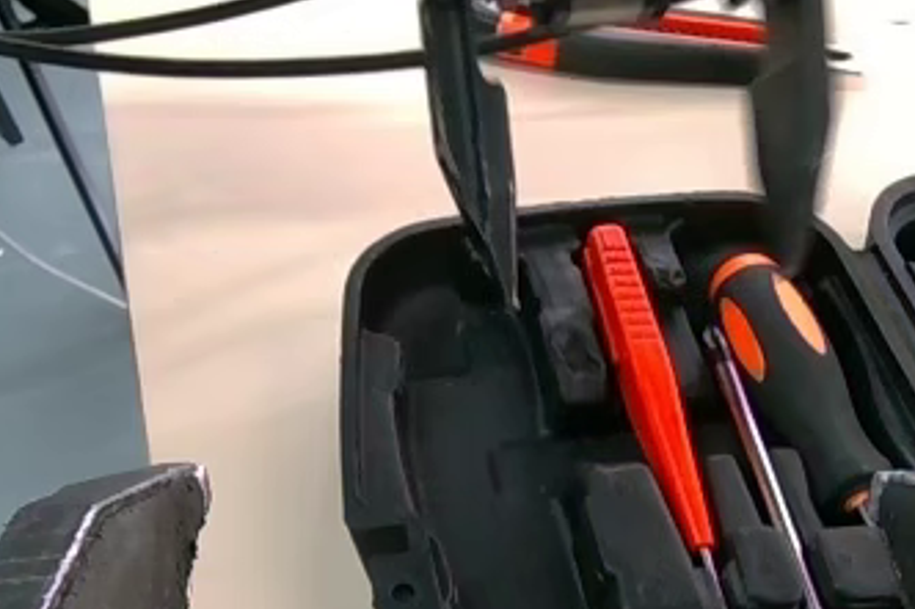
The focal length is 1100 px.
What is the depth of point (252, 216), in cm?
35.6
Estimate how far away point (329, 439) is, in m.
0.29
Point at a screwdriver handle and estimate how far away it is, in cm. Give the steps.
Position in the image: (786, 356)
Edge pixels: (753, 403), (837, 362)
Apparent size = √((837 − 753)² + (403 − 362)²) = 93 px
Physical size ≈ 2.3 cm
Depth = focal length × physical size / apparent size = 1100 × 2.3 / 93 = 27.2 cm
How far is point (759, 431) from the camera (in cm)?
27.8
